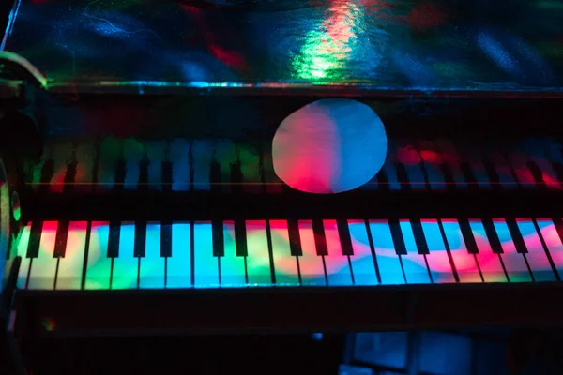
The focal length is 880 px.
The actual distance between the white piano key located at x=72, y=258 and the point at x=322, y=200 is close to 9 inches.
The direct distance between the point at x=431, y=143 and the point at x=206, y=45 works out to 8 inches.
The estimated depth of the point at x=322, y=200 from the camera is 32 inches.
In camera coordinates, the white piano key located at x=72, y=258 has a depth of 30 inches.
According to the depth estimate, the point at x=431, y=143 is 30 inches from the camera.
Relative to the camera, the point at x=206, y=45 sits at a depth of 30 inches.
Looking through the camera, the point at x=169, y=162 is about 30 inches away.
